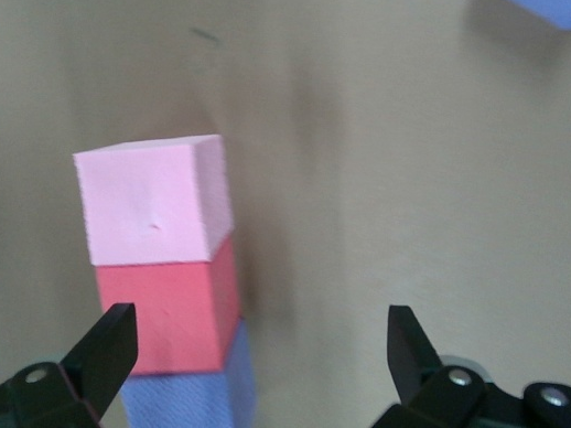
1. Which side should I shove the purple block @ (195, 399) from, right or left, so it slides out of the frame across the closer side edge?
Right.
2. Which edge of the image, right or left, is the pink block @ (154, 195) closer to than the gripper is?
Left.
